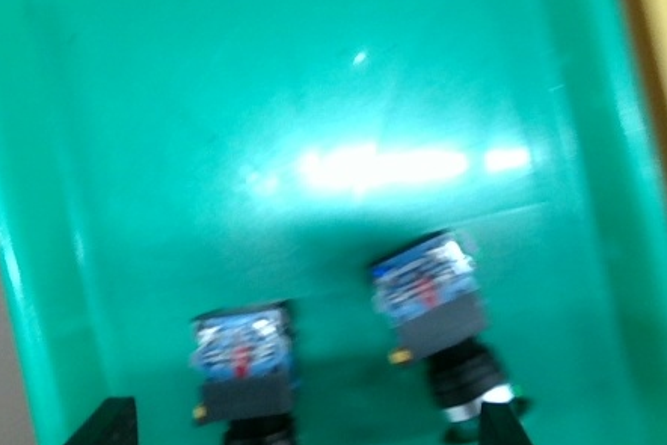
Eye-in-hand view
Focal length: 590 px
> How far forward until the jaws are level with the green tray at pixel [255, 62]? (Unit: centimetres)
I'd say 9.7 cm.
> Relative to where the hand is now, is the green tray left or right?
I'm going with left.
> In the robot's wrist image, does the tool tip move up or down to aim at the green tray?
Move up in the image.
